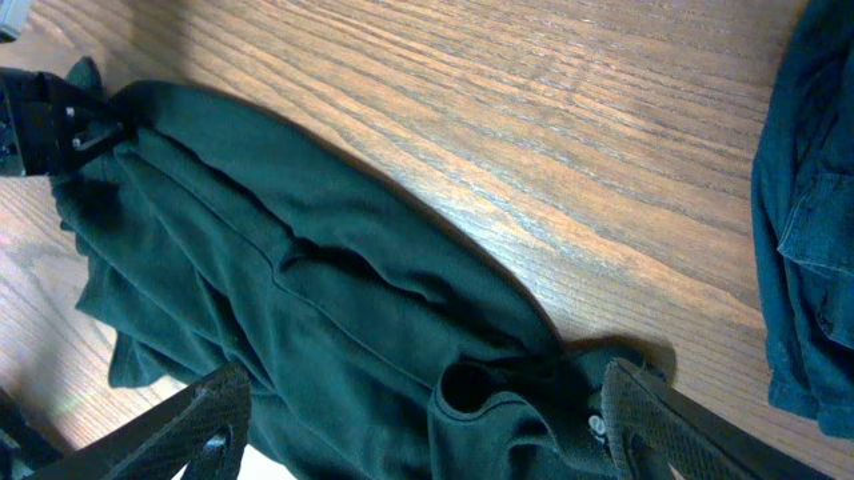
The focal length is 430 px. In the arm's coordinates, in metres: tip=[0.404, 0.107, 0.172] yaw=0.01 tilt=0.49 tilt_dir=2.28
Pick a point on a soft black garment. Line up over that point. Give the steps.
Soft black garment: at (805, 158)
Spot straight below the gripper: (520, 278)
Offset right in the picture ≈ 0.131 m
Offset up in the picture ≈ 0.068 m
Picture right, in the arm's axes = (cos(yaw), sin(yaw)) = (cos(0.01), sin(0.01)) = (1.000, 0.010)
Picture up, in the arm's axes = (-sin(yaw), cos(yaw)) = (-0.010, 1.000)
Move = offset right × picture right + offset up × picture up = 0.131 × (1.000, 0.010) + 0.068 × (-0.010, 1.000) = (0.130, 0.069) m
Goal = tip + move = (0.404, 0.107) + (0.130, 0.069) = (0.534, 0.176) m
Length of the move = √(0.130² + 0.069²) = 0.147 m
Already lined up (within 0.02 m)? 0.147 ≥ 0.02, so no
